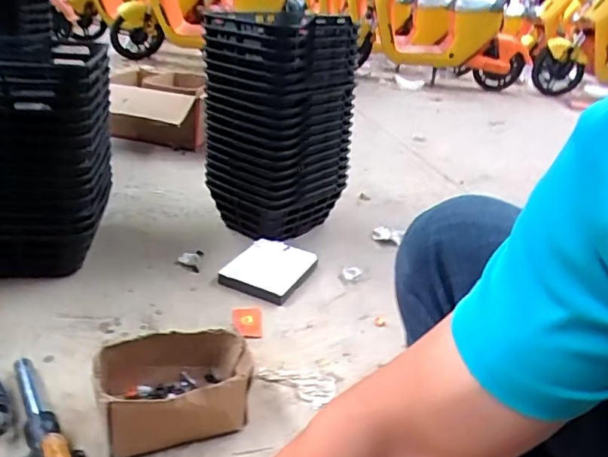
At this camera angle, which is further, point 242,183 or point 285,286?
point 242,183

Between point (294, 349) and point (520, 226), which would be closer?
point (520, 226)

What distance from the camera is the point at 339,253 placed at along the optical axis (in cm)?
127.1

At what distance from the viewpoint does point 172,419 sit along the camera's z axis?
0.667 metres

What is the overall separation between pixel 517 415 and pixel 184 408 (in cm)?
50.5

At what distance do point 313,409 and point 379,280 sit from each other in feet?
1.495

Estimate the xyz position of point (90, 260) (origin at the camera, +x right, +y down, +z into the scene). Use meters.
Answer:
(-0.466, 0.069, 1.116)

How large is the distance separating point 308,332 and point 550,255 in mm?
763

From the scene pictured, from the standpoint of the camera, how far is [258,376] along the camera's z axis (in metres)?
0.847

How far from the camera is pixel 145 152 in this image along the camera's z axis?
1902 mm

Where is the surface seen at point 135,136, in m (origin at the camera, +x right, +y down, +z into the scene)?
(-0.619, -0.338, 1.884)

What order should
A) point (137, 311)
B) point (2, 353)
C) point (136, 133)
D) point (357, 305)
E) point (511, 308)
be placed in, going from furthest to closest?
point (136, 133) → point (357, 305) → point (137, 311) → point (2, 353) → point (511, 308)

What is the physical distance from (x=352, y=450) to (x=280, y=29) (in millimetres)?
913

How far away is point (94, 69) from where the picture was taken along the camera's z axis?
977mm

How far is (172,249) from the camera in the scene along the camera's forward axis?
1.216 metres

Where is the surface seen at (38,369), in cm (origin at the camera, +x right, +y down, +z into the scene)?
(-41.7, 22.1, 80.6)

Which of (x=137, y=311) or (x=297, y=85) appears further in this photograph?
(x=297, y=85)

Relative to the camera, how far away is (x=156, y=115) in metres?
1.777

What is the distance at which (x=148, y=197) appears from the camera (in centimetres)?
148.4

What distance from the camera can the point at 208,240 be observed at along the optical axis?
1.264 meters

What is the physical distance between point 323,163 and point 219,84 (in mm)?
310

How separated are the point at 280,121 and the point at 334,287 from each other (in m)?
0.393

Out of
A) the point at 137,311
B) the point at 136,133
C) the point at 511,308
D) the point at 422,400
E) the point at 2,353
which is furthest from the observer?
the point at 136,133
